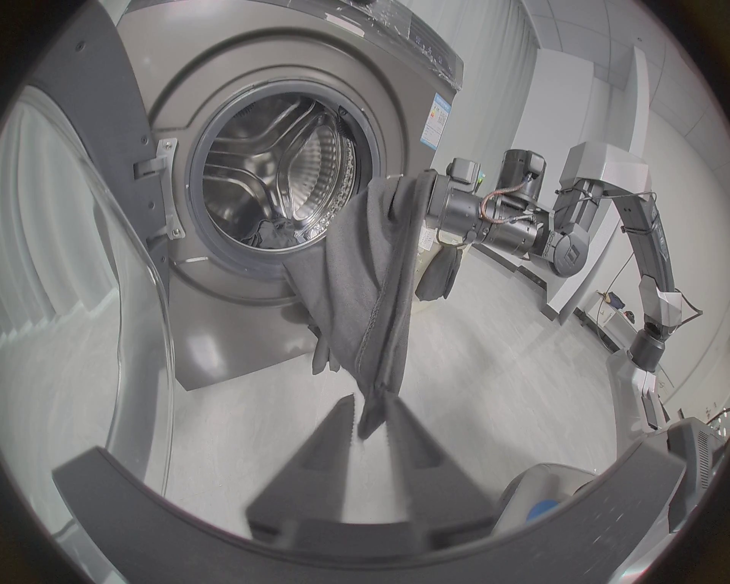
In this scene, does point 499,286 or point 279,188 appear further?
point 499,286

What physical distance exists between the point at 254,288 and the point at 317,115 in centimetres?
50.1

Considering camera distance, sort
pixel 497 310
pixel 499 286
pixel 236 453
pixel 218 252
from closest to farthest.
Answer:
1. pixel 218 252
2. pixel 236 453
3. pixel 497 310
4. pixel 499 286

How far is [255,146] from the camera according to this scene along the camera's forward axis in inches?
15.23

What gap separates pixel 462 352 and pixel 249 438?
2.599ft

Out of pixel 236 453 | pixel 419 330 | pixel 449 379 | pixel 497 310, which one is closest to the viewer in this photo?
pixel 236 453

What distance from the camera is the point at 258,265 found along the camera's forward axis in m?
0.315

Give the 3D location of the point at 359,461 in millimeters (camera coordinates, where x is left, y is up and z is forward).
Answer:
(13, -400, 373)

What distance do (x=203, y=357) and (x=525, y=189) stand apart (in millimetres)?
605

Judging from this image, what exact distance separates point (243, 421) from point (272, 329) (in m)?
0.241

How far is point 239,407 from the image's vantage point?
392 millimetres

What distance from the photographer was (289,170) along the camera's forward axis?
486mm

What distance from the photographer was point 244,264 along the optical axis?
29.5cm

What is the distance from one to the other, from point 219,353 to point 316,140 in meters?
0.619

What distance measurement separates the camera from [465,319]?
965mm

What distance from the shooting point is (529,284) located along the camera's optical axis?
193.0 cm

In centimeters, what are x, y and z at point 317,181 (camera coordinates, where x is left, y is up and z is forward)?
(15.4, 35.7, 58.0)

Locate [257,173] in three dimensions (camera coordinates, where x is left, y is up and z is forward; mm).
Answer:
(287, 314, 438)

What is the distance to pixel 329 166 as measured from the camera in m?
0.554

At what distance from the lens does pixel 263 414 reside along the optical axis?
1.316ft

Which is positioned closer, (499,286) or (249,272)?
(249,272)

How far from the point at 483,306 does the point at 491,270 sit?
927 millimetres

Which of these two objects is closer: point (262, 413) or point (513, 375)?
point (262, 413)
